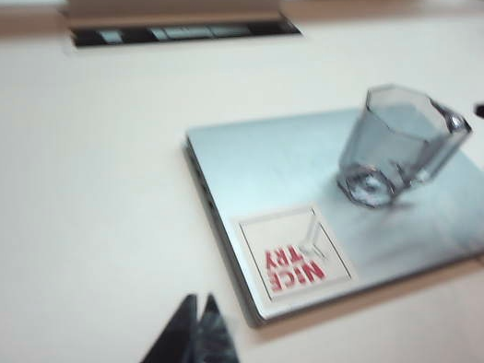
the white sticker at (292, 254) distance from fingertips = 0.284 metres.
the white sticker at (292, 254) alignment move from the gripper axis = Right by 0.052 metres / down by 0.184 metres.
